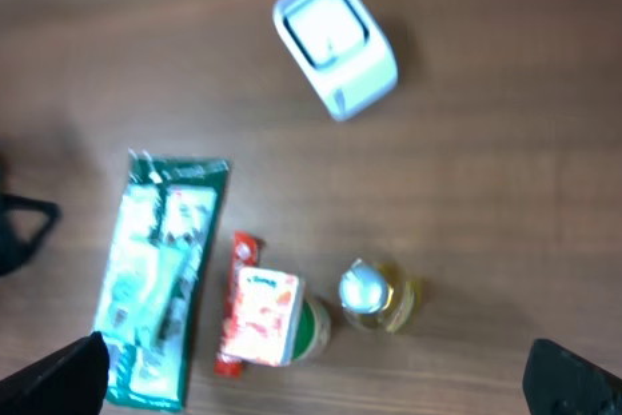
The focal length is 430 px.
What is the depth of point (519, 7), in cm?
48.2
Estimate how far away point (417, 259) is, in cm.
43.7
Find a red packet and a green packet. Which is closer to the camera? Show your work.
Red packet: pixel (247, 243), depth: about 48.8 cm
Green packet: pixel (170, 207), depth: about 53.7 cm
Comparison: 48.8 < 53.7
Answer: red packet
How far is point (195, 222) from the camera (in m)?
0.519
